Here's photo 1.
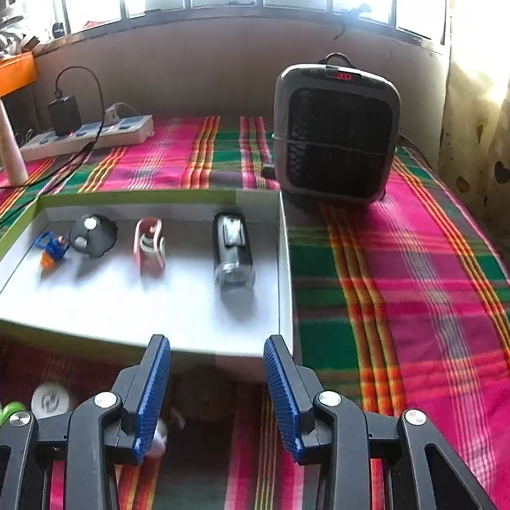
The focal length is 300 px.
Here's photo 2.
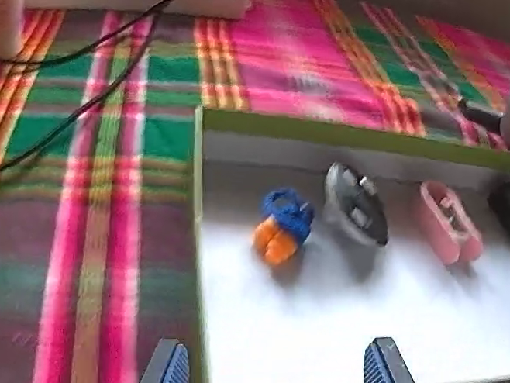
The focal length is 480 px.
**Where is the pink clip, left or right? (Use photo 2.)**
Right.

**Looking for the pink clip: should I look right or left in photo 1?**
Left.

